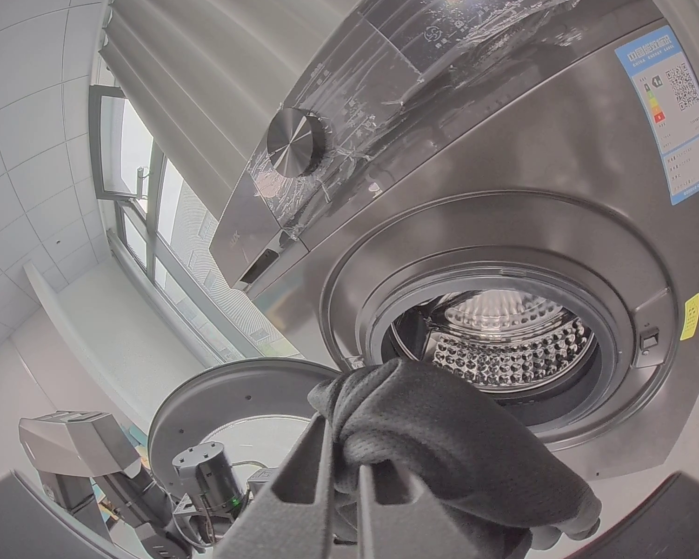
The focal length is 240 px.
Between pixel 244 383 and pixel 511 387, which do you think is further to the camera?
pixel 511 387

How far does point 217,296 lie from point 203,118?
1919 millimetres

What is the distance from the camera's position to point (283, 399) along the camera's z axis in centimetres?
32.2

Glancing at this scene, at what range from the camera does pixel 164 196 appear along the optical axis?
1.714 metres

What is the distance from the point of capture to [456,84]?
0.115 meters

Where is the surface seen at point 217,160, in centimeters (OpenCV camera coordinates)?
(-55.7, -51.0, 88.3)

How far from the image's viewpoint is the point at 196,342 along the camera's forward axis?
2991 millimetres

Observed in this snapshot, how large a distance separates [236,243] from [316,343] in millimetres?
197

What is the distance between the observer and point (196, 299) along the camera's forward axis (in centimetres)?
233.0

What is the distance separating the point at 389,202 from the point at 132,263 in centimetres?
404.0

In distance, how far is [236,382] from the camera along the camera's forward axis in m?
0.304

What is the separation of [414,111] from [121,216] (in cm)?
375.1

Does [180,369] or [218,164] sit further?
[180,369]

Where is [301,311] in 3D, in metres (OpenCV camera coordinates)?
(-0.069, 0.047, 0.343)

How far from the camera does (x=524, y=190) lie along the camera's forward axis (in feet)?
0.450

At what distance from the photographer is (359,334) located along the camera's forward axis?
1.071 feet

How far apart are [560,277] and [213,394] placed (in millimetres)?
423

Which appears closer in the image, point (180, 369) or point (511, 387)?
point (511, 387)

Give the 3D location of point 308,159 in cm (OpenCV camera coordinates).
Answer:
(-3.2, -9.3, 17.5)

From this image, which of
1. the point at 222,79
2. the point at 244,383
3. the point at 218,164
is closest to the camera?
the point at 244,383

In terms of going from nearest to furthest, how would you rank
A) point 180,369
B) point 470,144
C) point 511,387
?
point 470,144 < point 511,387 < point 180,369

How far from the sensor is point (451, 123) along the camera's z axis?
0.133 meters

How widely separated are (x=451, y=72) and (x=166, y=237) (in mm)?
2801
